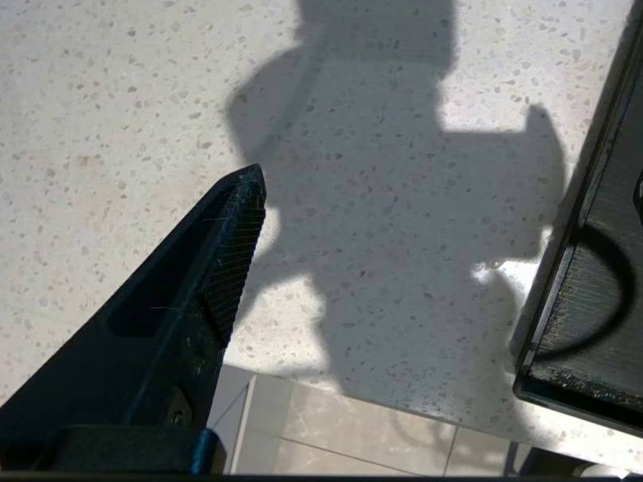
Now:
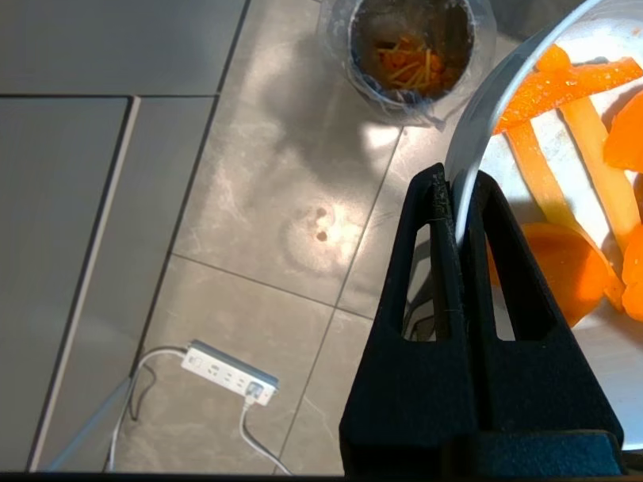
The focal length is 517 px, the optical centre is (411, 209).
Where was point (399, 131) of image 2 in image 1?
hidden
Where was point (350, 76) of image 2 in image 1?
hidden
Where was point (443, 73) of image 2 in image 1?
hidden
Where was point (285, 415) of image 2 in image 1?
out of view
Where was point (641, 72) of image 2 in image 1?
moved
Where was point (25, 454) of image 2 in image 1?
out of view
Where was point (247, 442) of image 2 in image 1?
out of view
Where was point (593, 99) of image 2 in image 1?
moved
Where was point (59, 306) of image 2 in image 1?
out of view
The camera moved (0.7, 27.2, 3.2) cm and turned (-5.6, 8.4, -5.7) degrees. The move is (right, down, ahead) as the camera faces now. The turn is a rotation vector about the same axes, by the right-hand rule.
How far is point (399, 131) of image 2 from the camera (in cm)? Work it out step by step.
In image 1: hidden, so can't triangulate
Estimated depth ~ 106.5 cm
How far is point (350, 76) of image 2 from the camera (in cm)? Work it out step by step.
In image 1: hidden, so can't triangulate
Estimated depth ~ 77.6 cm
